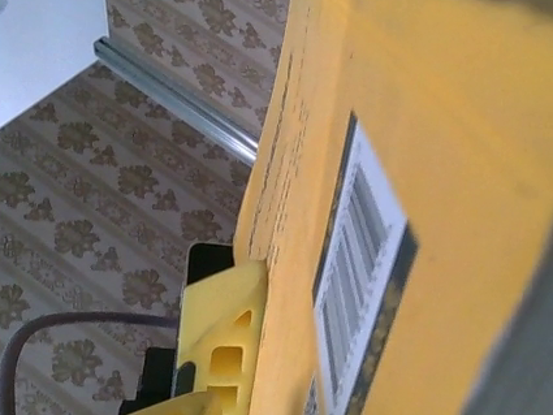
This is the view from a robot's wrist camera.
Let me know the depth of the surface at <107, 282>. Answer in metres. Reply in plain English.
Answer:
It's roughly 0.793 m from the lens.
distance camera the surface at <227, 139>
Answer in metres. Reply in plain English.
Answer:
About 0.941 m from the camera.
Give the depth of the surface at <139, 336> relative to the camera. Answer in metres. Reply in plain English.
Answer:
Estimated at 0.763 m.
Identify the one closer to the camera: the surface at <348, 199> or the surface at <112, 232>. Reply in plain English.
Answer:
I'd say the surface at <348, 199>.
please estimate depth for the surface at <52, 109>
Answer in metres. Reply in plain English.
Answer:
About 0.913 m from the camera.
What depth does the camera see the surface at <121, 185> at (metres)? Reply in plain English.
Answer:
Its depth is about 0.875 m.
